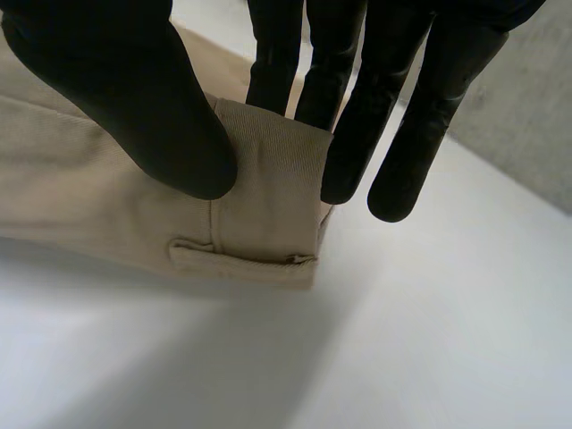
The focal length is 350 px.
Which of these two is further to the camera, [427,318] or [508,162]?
[508,162]

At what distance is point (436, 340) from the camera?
0.734 ft

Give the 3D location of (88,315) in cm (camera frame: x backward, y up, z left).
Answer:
(-15.5, -4.6, 8.6)

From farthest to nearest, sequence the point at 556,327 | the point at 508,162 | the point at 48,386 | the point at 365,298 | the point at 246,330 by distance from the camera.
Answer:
1. the point at 508,162
2. the point at 556,327
3. the point at 365,298
4. the point at 246,330
5. the point at 48,386

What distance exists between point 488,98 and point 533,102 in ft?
0.202

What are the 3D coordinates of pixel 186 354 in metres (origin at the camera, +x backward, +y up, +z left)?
(-0.159, -0.065, 0.044)

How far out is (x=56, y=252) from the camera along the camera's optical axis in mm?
172

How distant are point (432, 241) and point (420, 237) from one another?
1.1 centimetres

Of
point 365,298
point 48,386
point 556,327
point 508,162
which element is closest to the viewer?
point 48,386

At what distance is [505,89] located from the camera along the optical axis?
0.552 metres

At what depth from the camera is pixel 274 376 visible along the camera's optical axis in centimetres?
16.7

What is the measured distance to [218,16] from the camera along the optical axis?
0.615 meters

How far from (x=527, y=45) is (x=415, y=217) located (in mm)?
394

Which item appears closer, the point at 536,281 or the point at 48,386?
the point at 48,386

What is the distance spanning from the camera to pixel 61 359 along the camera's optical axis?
140 mm

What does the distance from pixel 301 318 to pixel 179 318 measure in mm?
67

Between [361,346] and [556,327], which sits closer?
[361,346]

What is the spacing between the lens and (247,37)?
1.958 feet

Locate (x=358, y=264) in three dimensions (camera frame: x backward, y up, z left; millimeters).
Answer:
(-251, -38, -54)

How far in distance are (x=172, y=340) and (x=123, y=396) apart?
0.030m

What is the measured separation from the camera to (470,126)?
0.597 m

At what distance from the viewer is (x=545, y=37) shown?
0.505 m

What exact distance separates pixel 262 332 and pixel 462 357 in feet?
0.440
